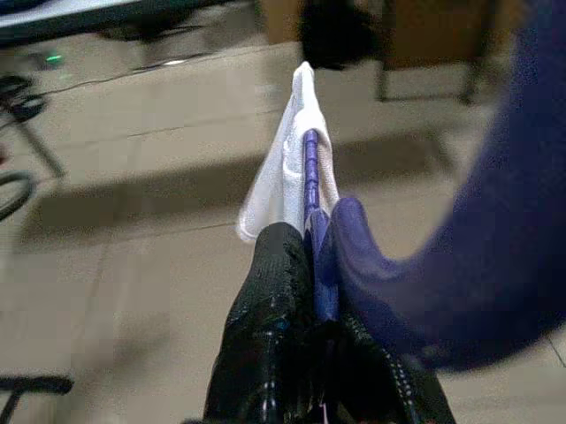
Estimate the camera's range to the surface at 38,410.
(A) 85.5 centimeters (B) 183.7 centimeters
(A)
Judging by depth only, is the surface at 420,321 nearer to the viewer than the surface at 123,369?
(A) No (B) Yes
(B)
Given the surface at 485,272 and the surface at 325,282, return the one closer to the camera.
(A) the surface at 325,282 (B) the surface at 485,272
(B)
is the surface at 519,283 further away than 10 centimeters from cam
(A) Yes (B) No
(B)
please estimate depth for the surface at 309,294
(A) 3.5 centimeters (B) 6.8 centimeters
(B)
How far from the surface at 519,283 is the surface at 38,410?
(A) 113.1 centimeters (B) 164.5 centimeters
(A)
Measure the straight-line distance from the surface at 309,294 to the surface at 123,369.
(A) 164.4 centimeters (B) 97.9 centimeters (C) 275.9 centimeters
(B)
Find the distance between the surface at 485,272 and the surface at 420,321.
1.6 centimeters
